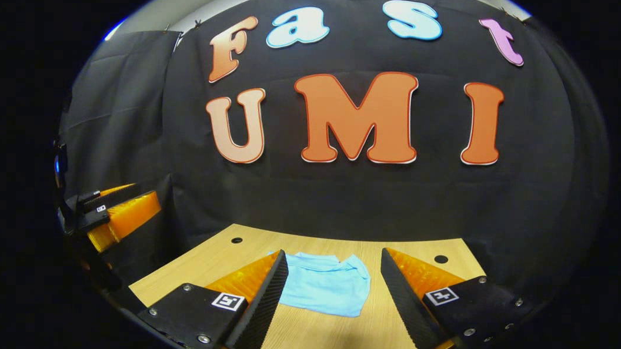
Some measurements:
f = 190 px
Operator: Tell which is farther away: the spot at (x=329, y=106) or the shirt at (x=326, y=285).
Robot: My answer is the spot at (x=329, y=106).
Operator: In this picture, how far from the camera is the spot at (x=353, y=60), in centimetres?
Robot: The camera is 46.7 centimetres from the spot at (x=353, y=60).
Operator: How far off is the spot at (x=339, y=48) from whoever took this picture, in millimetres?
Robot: Its depth is about 465 millimetres.
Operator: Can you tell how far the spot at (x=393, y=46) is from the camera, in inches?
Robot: I'd say 16.1 inches.
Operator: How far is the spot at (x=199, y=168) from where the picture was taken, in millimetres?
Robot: The depth is 787 millimetres.
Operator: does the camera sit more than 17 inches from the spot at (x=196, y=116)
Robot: yes
